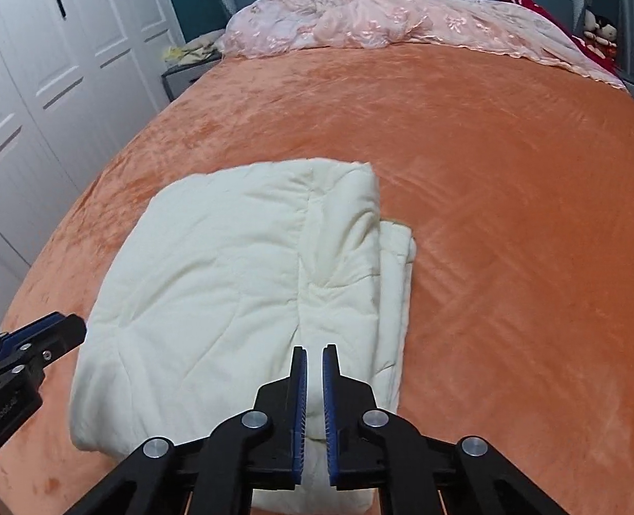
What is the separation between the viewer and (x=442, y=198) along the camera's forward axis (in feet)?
1.223

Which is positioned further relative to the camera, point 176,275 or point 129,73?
point 129,73

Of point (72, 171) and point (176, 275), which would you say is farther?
point (72, 171)

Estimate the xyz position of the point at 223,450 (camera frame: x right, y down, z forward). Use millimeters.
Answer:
(-22, 44, 62)

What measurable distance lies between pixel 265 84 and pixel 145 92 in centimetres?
107.4

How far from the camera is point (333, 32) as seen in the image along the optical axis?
96.1cm

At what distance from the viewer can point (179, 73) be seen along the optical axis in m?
1.441

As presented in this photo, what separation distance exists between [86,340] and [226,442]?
20.6cm

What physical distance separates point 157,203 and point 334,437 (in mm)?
301

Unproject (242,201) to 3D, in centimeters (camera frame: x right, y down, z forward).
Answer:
(-5.9, -4.5, 25.0)

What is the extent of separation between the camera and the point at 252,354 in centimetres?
16.3

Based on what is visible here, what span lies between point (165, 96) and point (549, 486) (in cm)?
209.8

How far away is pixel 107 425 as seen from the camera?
6.04 inches

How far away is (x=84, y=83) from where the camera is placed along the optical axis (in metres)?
0.975

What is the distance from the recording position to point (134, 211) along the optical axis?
0.474 metres

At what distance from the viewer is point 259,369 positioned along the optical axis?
6.18 inches

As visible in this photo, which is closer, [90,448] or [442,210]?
[90,448]

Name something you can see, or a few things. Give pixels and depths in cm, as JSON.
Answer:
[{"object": "orange bedspread", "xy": [546, 252], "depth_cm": 29.3}, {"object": "folded cream quilt", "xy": [232, 283], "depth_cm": 19.8}]
